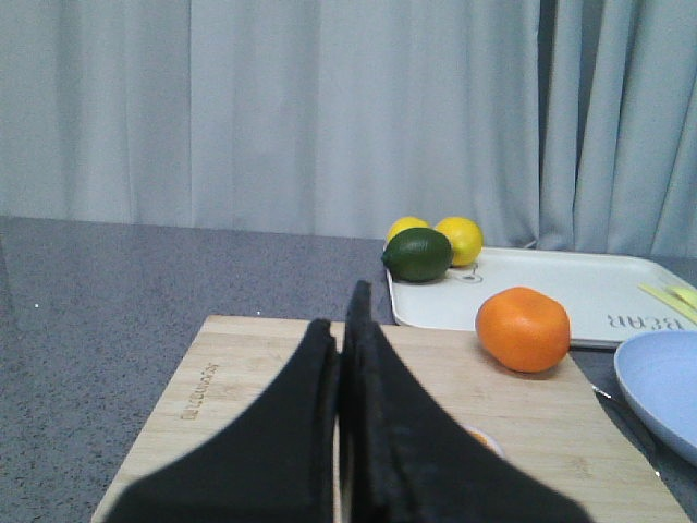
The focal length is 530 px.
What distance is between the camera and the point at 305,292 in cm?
61.1

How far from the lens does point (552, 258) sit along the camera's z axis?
2.494ft

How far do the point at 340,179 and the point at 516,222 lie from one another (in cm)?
27.7

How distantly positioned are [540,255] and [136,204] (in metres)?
0.596

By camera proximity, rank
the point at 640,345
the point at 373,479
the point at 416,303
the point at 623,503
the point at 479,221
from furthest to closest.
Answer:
the point at 479,221 > the point at 416,303 > the point at 640,345 > the point at 623,503 > the point at 373,479

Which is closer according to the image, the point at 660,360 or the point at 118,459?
the point at 118,459

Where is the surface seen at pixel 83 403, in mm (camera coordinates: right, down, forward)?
(-195, 122, 394)

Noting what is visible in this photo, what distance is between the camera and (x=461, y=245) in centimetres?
68.2

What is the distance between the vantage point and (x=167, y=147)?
2.550 feet

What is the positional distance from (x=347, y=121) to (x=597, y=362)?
0.456 meters

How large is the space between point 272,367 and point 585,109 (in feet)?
1.975

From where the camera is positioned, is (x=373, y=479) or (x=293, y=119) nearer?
(x=373, y=479)

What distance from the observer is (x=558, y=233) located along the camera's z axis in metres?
0.818

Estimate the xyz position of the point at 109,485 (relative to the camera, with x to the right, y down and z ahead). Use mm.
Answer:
(-143, 148, 321)

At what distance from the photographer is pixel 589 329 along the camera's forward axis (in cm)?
55.9

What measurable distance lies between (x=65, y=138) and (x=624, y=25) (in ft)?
2.600

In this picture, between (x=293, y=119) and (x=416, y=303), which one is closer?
(x=416, y=303)

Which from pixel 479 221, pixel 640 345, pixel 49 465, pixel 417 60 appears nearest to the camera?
pixel 49 465

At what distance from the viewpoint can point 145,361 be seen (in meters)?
0.453

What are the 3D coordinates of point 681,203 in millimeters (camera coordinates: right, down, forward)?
(494, -51, 802)

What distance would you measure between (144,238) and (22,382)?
36.1 centimetres

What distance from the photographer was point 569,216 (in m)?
0.809

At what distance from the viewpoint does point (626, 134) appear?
0.780m
